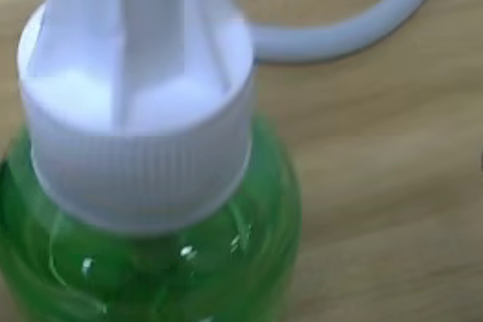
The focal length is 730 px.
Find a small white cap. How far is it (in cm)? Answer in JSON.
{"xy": [137, 50], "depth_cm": 7.1}
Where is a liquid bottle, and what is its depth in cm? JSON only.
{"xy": [144, 216], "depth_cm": 8.2}
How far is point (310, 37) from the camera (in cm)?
15.0
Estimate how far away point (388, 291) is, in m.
0.114
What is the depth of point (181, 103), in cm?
7.3
